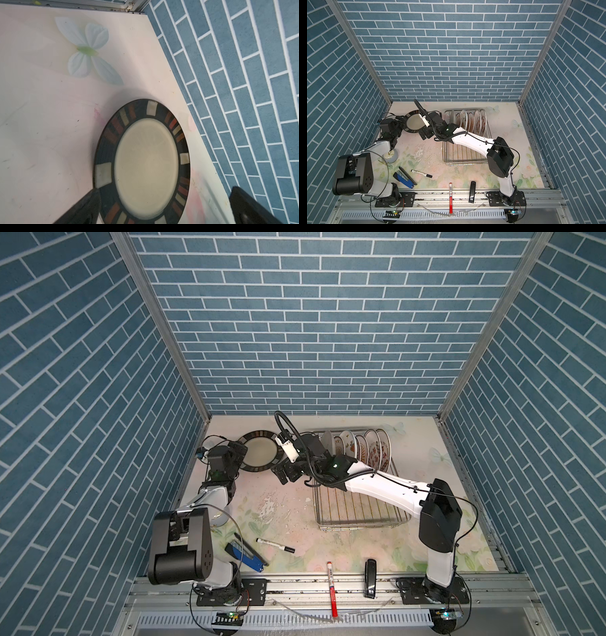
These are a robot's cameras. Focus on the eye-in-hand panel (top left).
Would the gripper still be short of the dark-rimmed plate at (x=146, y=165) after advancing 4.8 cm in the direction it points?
Yes
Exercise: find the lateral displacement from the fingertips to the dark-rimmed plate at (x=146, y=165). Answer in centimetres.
Left by 3.1 cm
